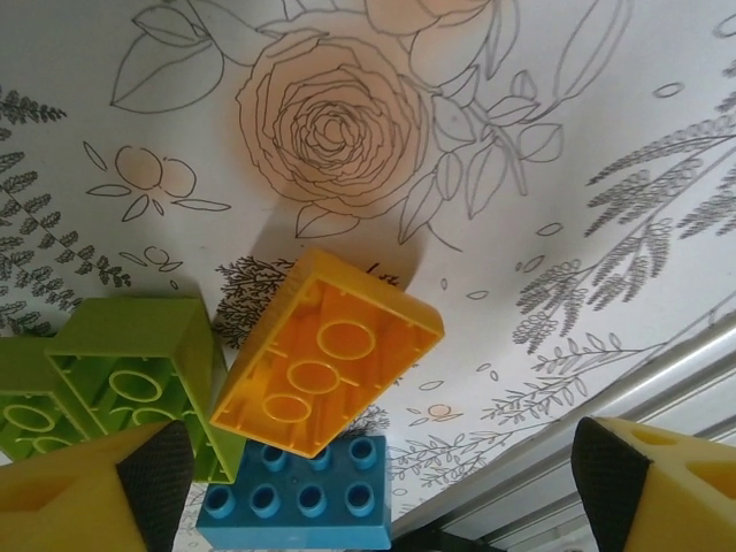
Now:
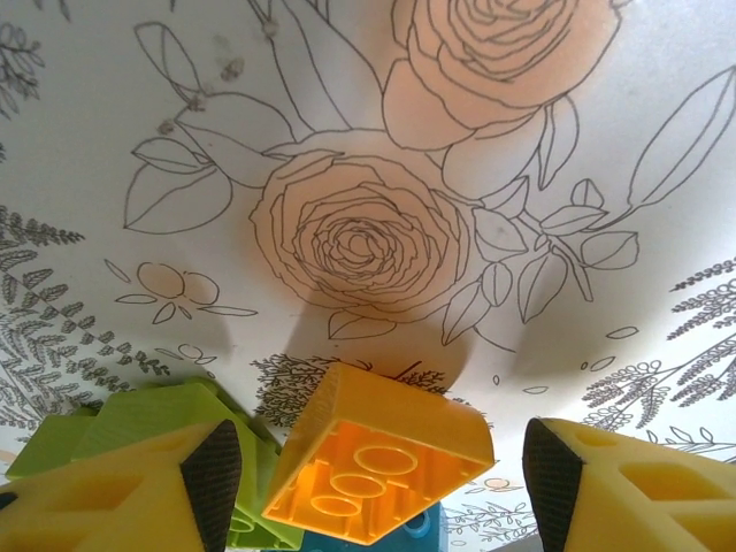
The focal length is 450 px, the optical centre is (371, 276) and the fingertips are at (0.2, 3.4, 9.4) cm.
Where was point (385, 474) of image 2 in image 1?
[342, 359]
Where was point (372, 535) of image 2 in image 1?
[317, 444]
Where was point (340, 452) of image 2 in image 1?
[303, 333]
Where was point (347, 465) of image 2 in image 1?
[307, 350]
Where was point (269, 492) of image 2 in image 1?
[222, 394]
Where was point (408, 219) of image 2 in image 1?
[378, 104]
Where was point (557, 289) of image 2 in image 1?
[498, 182]
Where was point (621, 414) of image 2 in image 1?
[548, 321]
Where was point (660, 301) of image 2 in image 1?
[579, 196]
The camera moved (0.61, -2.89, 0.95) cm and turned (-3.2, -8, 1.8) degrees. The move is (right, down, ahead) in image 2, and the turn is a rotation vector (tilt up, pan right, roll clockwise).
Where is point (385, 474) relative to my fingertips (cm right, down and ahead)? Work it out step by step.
Match in image 1: (342, 359)
Lens distortion: small
With the camera's turn undone = (342, 359) rotated by (3.2, 8, -1.8) degrees = (407, 333)
Shift in y = 333 - 474 = -141 px
Pixels from centre = 333 - 276 = 57 px
Depth = (focal length * move down - pixels from centre * move ahead) / shift = (450 * (-2.89) - 57 * 0.95) / (-141) = (-1300.5 - 54.15) / (-141) = -1354.65 / (-141) = 9.6 cm
Right of the camera = (x - centre x) * depth / focal length = (385 - 371) * 9.6 / 450 = 0.3 cm
Down from the camera = (y - centre y) * depth / focal length = (474 - 276) * 9.6 / 450 = 4.2 cm
From the fingertips = (right, down, depth) - fingertips = (0.3, 4.2, 9.6) - (0.2, 3.4, 9.4) = (0.1, 0.8, 0.2) cm
Is that point where the fingertips would close? yes
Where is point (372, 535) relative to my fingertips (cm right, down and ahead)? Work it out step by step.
Match in image 1: (317, 444)
Lens distortion: small
With the camera's turn undone = (317, 444) rotated by (3.2, 8, -1.8) degrees = (385, 416)
Shift in y = 416 - 535 = -119 px
Pixels from centre = 416 - 276 = 140 px
Depth = (focal length * move down - pixels from centre * move ahead) / shift = (450 * (-2.89) - 140 * 0.95) / (-119) = (-1300.5 - 133) / (-119) = -1433.5 / (-119) = 12.0 cm
Right of the camera = (x - centre x) * depth / focal length = (372 - 371) * 12.0 / 450 = 0.0 cm
Down from the camera = (y - centre y) * depth / focal length = (535 - 276) * 12.0 / 450 = 6.9 cm
From the fingertips = (right, down, depth) - fingertips = (0.0, 6.9, 12.0) - (0.2, 3.4, 9.4) = (-0.2, 3.5, 2.6) cm
Is that point where the fingertips would close? no
